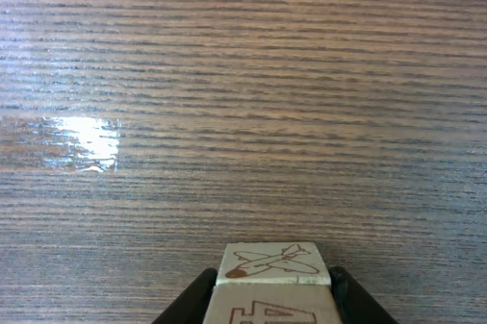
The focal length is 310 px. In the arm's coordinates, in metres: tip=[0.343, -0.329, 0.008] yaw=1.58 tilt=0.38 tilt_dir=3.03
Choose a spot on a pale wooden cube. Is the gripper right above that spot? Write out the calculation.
Pale wooden cube: pixel (274, 263)
Where the gripper would land: (272, 284)
Offset right in the picture ≈ 0.000 m
Offset up in the picture ≈ 0.007 m
Picture right, in the arm's axes = (cos(yaw), sin(yaw)) = (cos(1.58), sin(1.58)) = (-0.009, 1.000)
Picture up, in the arm's axes = (-sin(yaw), cos(yaw)) = (-1.000, -0.009)
Move = offset right × picture right + offset up × picture up = 0.000 × (-0.009, 1.000) + 0.007 × (-1.000, -0.009) = (-0.007, 0.000) m
Goal = tip + move = (0.343, -0.329) + (-0.007, 0.000) = (0.336, -0.329) m
Length of the move = √((-0.007)² + 0.000²) = 0.007 m
Lined up (within 0.02 m)? 0.007 < 0.02, so yes
